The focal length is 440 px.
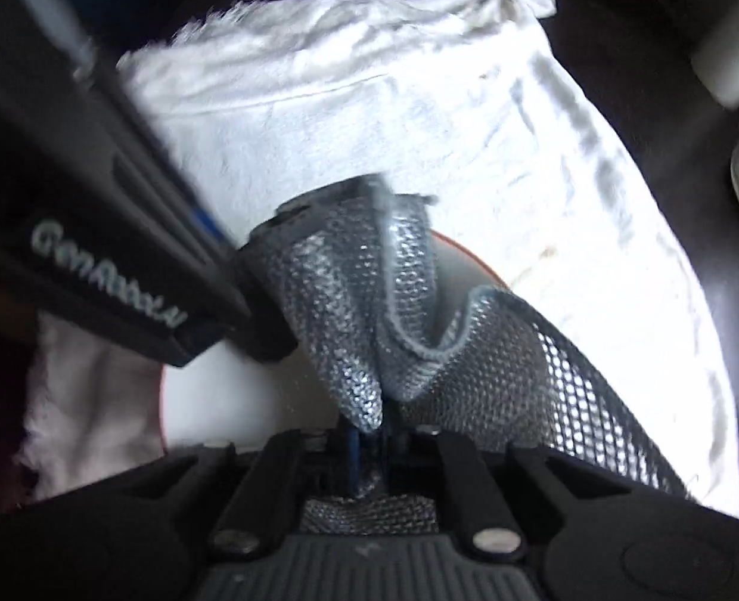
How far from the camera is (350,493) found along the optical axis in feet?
0.32

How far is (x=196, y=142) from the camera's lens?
0.21 m

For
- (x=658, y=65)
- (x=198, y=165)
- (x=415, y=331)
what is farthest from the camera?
(x=658, y=65)

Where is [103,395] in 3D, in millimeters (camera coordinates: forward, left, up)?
(166, 115, -41)

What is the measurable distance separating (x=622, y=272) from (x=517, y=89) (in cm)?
12.9

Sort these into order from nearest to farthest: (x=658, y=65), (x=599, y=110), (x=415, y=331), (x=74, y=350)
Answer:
(x=415, y=331)
(x=74, y=350)
(x=599, y=110)
(x=658, y=65)

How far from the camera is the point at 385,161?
0.712 feet

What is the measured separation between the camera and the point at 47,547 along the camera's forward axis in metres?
0.04

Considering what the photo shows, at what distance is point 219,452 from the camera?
3.38 inches

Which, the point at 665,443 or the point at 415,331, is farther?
the point at 665,443

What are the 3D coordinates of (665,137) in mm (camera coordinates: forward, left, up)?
(263, -220, 122)

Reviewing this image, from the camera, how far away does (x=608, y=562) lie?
1.76 inches

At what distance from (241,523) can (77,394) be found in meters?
0.15

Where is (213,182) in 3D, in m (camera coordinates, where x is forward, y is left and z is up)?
(0.202, 0.075, 0.058)

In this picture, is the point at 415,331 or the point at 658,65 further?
the point at 658,65

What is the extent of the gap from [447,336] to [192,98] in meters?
0.19

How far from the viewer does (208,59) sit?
0.22 metres

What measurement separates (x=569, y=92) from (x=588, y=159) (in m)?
0.05

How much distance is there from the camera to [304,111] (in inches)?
8.65

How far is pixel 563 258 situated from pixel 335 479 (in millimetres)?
170

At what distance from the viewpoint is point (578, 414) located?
96 mm

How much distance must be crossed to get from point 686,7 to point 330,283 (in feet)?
1.67

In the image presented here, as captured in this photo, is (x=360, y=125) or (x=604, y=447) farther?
(x=360, y=125)
